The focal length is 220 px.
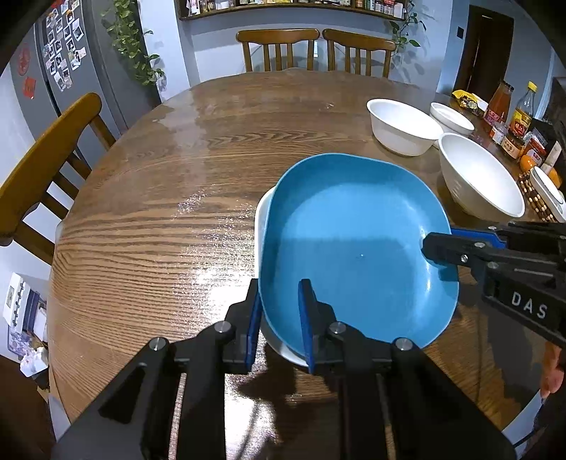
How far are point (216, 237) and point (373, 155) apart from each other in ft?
0.706

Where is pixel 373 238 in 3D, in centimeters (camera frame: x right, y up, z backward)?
(6.1, -0.5, -14.1)

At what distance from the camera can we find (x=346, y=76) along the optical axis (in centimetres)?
48.7

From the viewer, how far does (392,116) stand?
0.885 ft

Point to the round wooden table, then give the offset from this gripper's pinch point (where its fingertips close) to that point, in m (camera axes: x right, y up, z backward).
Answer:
(159,212), offset (-0.135, 0.055, -0.076)

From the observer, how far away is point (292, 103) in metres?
0.350

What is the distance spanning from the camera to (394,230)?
0.144m

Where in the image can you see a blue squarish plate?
[347, 241]

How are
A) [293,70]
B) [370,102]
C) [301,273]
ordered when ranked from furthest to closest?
[293,70] → [370,102] → [301,273]

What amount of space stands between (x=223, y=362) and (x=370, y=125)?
1.187 feet

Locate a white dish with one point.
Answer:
(262, 219)

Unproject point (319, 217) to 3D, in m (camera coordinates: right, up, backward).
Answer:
(0.023, 0.009, -0.144)

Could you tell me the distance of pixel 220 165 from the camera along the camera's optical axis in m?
0.247

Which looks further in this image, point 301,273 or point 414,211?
point 414,211

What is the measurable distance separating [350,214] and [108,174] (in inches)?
14.44

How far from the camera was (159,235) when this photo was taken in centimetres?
18.9

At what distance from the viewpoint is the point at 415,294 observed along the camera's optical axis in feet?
0.394

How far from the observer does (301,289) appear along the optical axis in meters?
0.099

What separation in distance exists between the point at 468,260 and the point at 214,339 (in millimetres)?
127

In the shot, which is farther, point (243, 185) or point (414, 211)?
point (243, 185)
